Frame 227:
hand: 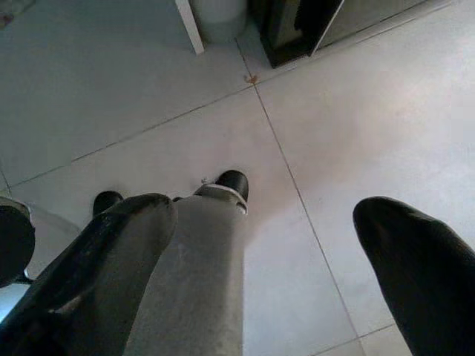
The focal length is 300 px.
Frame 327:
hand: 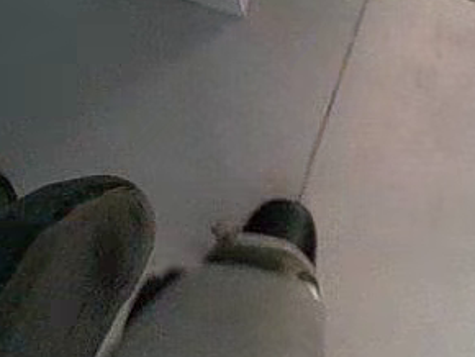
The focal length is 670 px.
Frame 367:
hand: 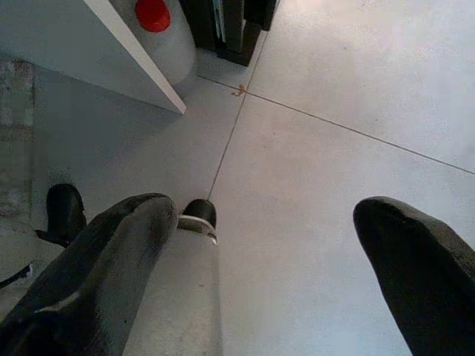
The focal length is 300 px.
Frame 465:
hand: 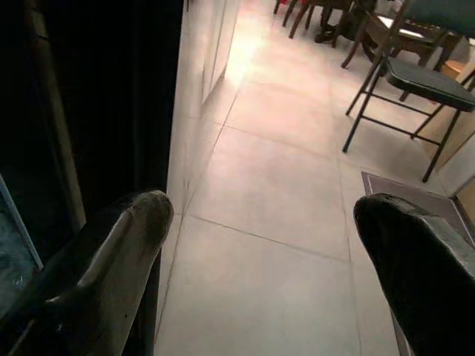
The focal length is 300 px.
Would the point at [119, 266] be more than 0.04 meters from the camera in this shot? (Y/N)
Y.
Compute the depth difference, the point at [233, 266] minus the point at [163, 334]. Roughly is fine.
0.15 meters.
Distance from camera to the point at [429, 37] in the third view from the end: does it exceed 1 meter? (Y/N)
N.
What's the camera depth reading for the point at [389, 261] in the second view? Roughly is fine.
0.63 meters.
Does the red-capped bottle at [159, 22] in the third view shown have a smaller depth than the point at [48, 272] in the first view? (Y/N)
N.
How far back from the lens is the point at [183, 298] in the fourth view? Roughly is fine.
0.82 meters.
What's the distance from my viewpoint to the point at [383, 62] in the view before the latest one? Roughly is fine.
0.61 meters.
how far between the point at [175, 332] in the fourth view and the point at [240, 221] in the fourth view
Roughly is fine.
0.40 meters.
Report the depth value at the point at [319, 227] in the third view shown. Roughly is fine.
0.62 meters.
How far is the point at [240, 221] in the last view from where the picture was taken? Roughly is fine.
1.03 meters.
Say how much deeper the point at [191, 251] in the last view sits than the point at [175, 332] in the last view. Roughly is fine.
0.15 meters.
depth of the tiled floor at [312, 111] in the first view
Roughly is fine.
0.63 meters.
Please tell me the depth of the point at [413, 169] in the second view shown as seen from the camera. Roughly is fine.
0.62 meters.
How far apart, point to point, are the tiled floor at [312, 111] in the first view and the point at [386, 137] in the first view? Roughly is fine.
0.17 meters.
